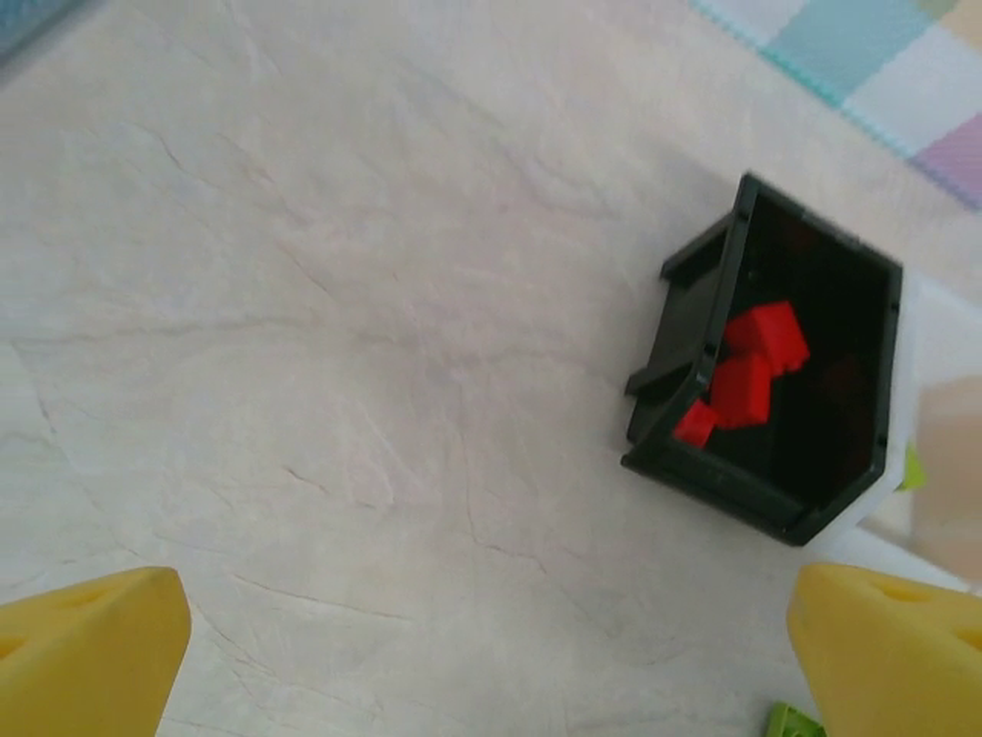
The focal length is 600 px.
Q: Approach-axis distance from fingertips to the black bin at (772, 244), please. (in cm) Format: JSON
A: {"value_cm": 30.8}
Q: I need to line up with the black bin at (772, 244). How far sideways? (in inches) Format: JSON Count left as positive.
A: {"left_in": -7.3}
